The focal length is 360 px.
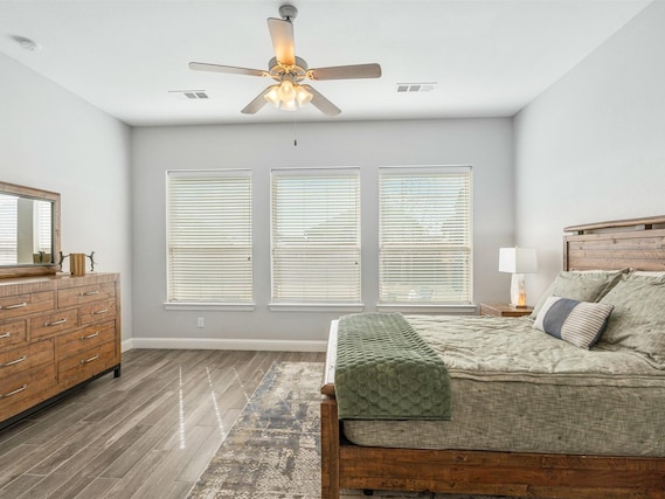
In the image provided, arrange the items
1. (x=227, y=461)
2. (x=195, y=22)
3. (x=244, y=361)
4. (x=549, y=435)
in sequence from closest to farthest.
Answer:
(x=549, y=435), (x=227, y=461), (x=195, y=22), (x=244, y=361)

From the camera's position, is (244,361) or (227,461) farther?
(244,361)

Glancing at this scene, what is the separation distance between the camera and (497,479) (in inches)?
66.3

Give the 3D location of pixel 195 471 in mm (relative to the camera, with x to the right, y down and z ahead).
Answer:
(-782, 1269, 2035)

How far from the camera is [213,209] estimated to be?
4.56 meters

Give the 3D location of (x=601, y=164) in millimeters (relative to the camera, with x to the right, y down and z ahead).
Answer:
(2142, -680, 2890)

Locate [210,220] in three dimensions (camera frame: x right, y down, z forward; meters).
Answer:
(-1.56, -0.37, 4.55)

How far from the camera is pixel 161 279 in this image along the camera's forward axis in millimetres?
4553

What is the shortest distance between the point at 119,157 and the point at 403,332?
4.02 m

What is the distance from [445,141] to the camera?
14.3ft

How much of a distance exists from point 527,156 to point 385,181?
1595 mm

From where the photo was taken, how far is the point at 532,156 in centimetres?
394

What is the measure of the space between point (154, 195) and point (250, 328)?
6.88ft

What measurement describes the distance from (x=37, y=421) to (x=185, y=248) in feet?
7.71

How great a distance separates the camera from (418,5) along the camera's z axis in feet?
7.73

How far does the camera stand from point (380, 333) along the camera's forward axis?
93.4 inches

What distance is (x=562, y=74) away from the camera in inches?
130

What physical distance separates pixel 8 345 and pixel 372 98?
12.1ft

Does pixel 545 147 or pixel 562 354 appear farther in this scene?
pixel 545 147

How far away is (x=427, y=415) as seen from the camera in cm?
166

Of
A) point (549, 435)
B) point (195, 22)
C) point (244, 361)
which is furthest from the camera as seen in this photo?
point (244, 361)

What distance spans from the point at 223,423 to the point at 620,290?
2781 millimetres
